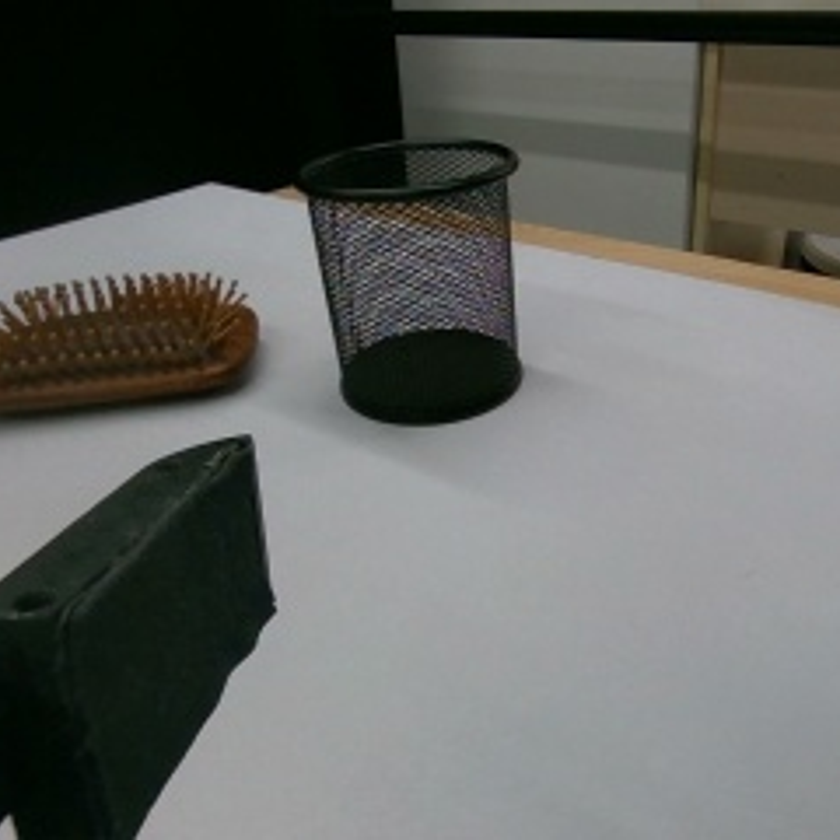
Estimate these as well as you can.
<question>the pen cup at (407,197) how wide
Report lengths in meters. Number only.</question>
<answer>0.077</answer>
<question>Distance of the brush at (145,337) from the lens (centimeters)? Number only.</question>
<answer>36.2</answer>
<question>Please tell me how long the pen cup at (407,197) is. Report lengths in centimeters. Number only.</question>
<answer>12.6</answer>
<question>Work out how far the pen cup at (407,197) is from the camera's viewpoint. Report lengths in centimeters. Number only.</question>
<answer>27.5</answer>
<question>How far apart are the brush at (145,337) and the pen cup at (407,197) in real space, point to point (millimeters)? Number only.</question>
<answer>170</answer>
